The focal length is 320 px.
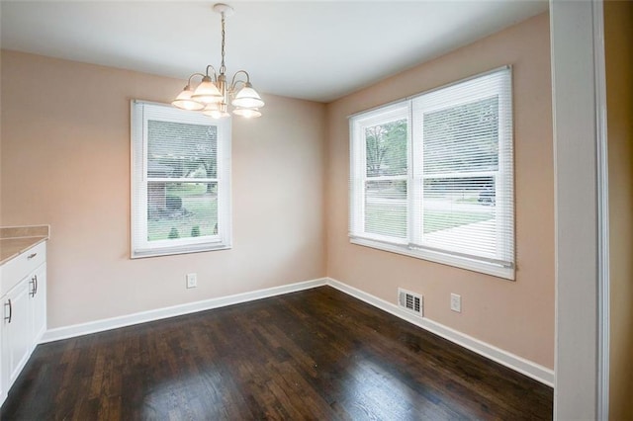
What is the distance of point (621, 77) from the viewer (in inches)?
49.1

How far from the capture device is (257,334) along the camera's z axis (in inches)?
118

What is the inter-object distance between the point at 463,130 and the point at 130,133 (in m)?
3.12

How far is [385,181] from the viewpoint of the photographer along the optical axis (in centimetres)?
357

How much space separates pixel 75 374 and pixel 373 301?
280 centimetres

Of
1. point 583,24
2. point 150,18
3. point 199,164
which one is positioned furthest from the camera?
point 199,164

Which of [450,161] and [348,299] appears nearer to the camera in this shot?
[450,161]

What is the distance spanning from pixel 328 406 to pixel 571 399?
1.28 meters

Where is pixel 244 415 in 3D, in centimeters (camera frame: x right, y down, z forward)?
(-43, 123, 192)

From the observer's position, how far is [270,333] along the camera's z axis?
3.01 metres

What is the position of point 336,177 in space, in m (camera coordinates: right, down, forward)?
(0.27, -0.45, 4.30)

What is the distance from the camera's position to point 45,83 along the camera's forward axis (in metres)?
2.83

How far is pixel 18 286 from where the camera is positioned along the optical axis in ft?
7.00

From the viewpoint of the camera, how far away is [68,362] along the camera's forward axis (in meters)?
2.53

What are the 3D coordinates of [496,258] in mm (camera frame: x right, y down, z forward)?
(1403, 375, 2500)

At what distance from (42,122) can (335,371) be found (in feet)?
10.7

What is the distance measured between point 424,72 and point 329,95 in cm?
137

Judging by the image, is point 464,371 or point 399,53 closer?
point 464,371

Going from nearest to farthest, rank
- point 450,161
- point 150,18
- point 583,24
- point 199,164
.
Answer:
point 583,24
point 150,18
point 450,161
point 199,164

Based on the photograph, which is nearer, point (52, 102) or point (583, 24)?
point (583, 24)

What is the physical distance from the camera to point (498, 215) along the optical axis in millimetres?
2480

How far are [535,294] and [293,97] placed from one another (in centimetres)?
335

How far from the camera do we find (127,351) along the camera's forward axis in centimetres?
270
